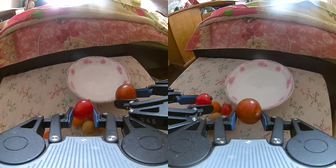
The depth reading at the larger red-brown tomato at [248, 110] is 4.7 inches.
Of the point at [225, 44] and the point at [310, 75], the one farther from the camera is the point at [225, 44].
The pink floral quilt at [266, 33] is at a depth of 11.3 inches.
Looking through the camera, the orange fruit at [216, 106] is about 8.4 inches away.
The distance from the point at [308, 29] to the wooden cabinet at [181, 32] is 34.4 inches.
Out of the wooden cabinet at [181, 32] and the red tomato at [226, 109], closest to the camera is the red tomato.
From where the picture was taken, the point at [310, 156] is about 1.4 inches away.
